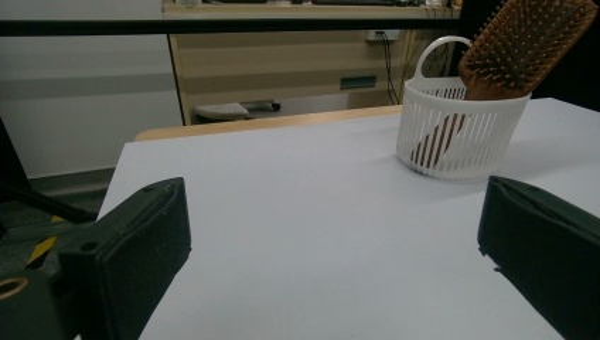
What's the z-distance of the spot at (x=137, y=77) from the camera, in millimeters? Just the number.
1261
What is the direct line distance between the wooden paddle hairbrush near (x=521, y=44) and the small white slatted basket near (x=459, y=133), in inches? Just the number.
4
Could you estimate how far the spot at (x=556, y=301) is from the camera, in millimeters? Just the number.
68
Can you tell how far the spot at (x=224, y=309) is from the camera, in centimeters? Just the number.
20
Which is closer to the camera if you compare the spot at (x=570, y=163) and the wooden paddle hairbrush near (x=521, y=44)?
wooden paddle hairbrush near (x=521, y=44)
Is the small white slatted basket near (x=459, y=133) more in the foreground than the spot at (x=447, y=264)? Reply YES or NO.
NO
